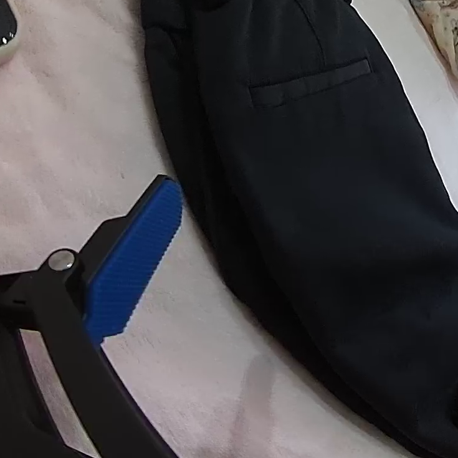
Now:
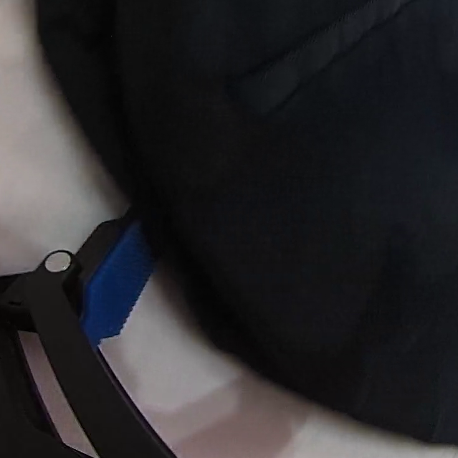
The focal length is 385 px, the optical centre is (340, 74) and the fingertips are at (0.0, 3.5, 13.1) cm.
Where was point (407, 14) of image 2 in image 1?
[347, 86]
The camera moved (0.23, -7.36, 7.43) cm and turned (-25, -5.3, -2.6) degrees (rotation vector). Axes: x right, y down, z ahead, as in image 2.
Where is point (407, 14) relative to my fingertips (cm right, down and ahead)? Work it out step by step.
In image 1: (347, 86)
Lens distortion: small
Corrected for the turn = (347, 86) rotated by (25, 5.3, 2.6) degrees = (389, -90)
Parallax in y = -90 - 14 = -104 px
Pixels from centre = -90 - 74 = -164 px
Depth = (focal length * move down - pixels from centre * move ahead) / parallax = (385 * (-7.36) - (-164) * 7.43) / (-104) = (-2833.6 - (-1218.52)) / (-104) = -1615.08 / (-104) = 15.5 cm
Right of the camera = (x - centre x) * depth / focal length = (407 - 340) * 15.5 / 385 = 2.7 cm
Down from the camera = (y - centre y) * depth / focal length = (14 - 74) * 15.5 / 385 = -2.4 cm
From the fingertips = (right, down, depth) - fingertips = (2.7, -2.4, 15.5) - (0.0, 3.5, 13.1) = (2.7, -5.9, 2.4) cm
Is that point where the fingertips would close? no
